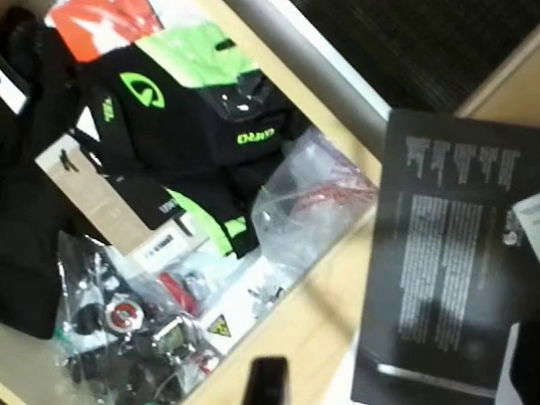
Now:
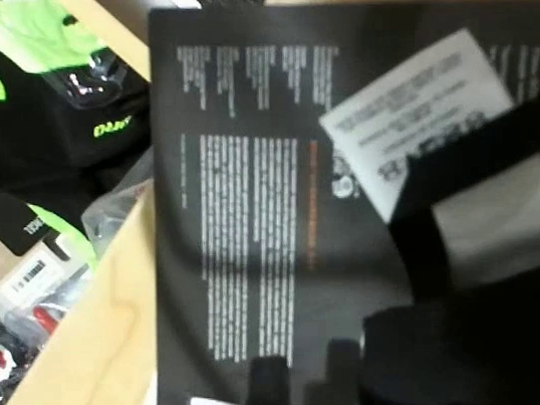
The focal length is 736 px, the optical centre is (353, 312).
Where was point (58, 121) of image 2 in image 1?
[206, 127]
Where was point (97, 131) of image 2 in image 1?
[241, 139]
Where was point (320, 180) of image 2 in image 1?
[495, 232]
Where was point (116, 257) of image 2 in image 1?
[331, 263]
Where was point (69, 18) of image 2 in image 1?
[222, 44]
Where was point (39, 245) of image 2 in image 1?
[170, 222]
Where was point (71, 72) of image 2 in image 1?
[222, 90]
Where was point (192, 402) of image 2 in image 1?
[380, 367]
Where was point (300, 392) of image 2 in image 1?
[457, 366]
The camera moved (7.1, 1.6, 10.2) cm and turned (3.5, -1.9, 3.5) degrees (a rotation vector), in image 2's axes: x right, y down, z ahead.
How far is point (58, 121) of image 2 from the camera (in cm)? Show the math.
Match in image 1: (206, 127)
Lens distortion: small
With the camera's turn undone = (206, 127) rotated by (-3.5, 1.9, -3.5) degrees = (224, 183)
Parallax in x = 224 − 58 = 166 px
Pixels from centre = 224 − 353 = -129 px
Depth = (focal length × move right − pixels from centre × move ahead) / parallax = (736 × 7.1 − (-129) × 10.2) / 166 = (5225.6 − (-1315.8)) / 166 = 6541.4 / 166 = 39.4 cm
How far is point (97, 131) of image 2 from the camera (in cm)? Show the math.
Match in image 1: (241, 139)
Lens distortion: small
With the camera's turn undone = (241, 139) rotated by (-3.5, 1.9, -3.5) degrees = (258, 193)
Parallax in x = 258 − 97 = 161 px
Pixels from centre = 258 − 353 = -95 px
Depth = (focal length × move right − pixels from centre × move ahead) / parallax = (736 × 7.1 − (-95) × 10.2) / 161 = (5225.6 − (-969)) / 161 = 6194.6 / 161 = 38.5 cm
